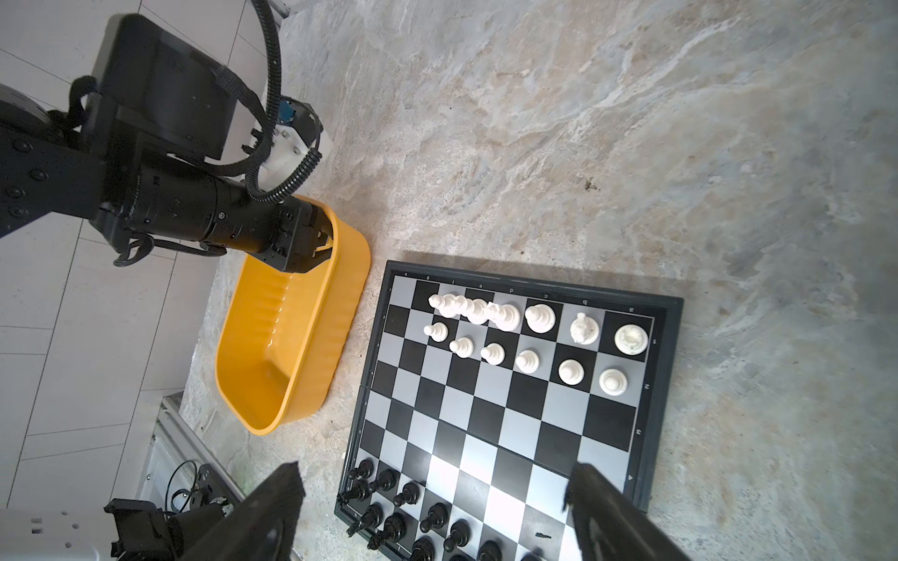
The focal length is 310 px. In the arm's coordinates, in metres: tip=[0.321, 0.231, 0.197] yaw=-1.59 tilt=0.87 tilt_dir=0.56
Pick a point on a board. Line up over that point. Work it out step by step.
Board: pixel (484, 431)
Going straight down, the gripper lands at: (550, 422)
Error right in the image ≈ -0.051 m
Error up in the image ≈ -0.009 m
Image right, in the arm's axes = (cos(yaw), sin(yaw)) = (cos(-1.59), sin(-1.59)) = (-0.019, -1.000)
Image up, in the arm's axes = (-sin(yaw), cos(yaw)) = (1.000, -0.019)
Move = error right × image right + error up × image up = -0.051 × (-0.019, -1.000) + (-0.009) × (1.000, -0.019) = (-0.008, 0.051) m
New position = tip + move = (0.321, 0.231) + (-0.008, 0.051) = (0.313, 0.282) m
Length of the move = √((-0.008)² + 0.051²) = 0.052 m
Already lined up (within 0.02 m)? 0.052 ≥ 0.02, so no
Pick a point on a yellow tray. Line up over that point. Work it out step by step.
Yellow tray: pixel (288, 322)
Going straight down, the gripper lands at: (550, 422)
Error right in the image ≈ -0.345 m
Error up in the image ≈ 0.103 m
Image right, in the arm's axes = (cos(yaw), sin(yaw)) = (cos(-1.59), sin(-1.59)) = (-0.019, -1.000)
Image up, in the arm's axes = (-sin(yaw), cos(yaw)) = (1.000, -0.019)
Move = error right × image right + error up × image up = -0.345 × (-0.019, -1.000) + 0.103 × (1.000, -0.019) = (0.110, 0.343) m
New position = tip + move = (0.321, 0.231) + (0.110, 0.343) = (0.431, 0.574) m
Length of the move = √(0.110² + 0.343²) = 0.360 m
Already lined up (within 0.02 m)? 0.360 ≥ 0.02, so no
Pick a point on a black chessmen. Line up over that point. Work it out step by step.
Black chessmen: pixel (438, 515)
Going straight down, the gripper lands at: (550, 422)
Error right in the image ≈ -0.095 m
Error up in the image ≈ -0.073 m
Image right, in the arm's axes = (cos(yaw), sin(yaw)) = (cos(-1.59), sin(-1.59)) = (-0.019, -1.000)
Image up, in the arm's axes = (-sin(yaw), cos(yaw)) = (1.000, -0.019)
Move = error right × image right + error up × image up = -0.095 × (-0.019, -1.000) + (-0.073) × (1.000, -0.019) = (-0.071, 0.096) m
New position = tip + move = (0.321, 0.231) + (-0.071, 0.096) = (0.250, 0.327) m
Length of the move = √((-0.071)² + 0.096²) = 0.119 m
Already lined up (within 0.02 m)? 0.119 ≥ 0.02, so no
